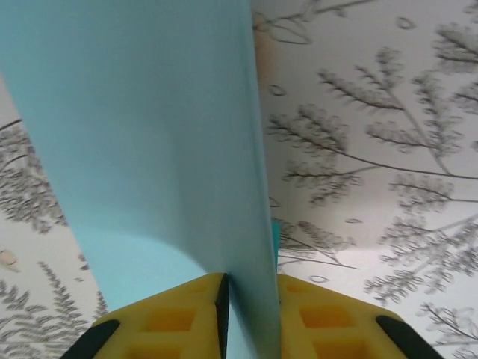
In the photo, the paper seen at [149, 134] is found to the left of the gripper.
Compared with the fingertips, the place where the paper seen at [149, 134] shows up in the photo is higher.
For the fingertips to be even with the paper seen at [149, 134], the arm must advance 2.6cm.
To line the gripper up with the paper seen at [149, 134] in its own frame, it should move 3.3cm to the left and 4.2cm up.
